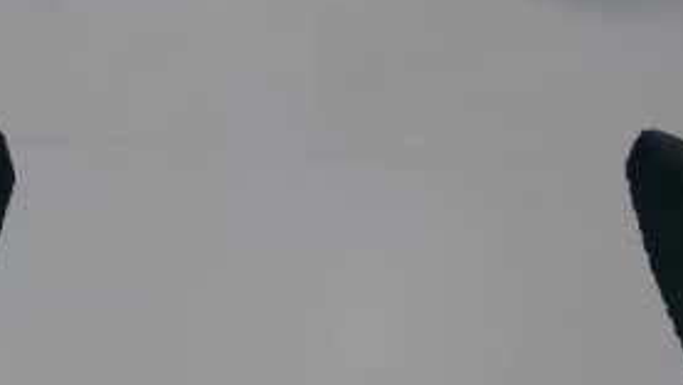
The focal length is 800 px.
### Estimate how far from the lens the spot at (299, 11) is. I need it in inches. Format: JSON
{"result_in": 16.3}

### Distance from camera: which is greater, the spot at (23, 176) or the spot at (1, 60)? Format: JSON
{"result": "spot at (1, 60)"}

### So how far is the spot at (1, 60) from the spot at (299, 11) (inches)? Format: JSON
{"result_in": 6.0}

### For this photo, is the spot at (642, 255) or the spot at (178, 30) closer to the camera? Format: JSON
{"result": "spot at (642, 255)"}

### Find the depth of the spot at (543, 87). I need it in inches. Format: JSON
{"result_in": 15.6}

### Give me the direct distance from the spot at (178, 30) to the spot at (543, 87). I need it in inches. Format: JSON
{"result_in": 7.0}

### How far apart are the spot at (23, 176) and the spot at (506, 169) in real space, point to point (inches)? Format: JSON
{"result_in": 7.8}

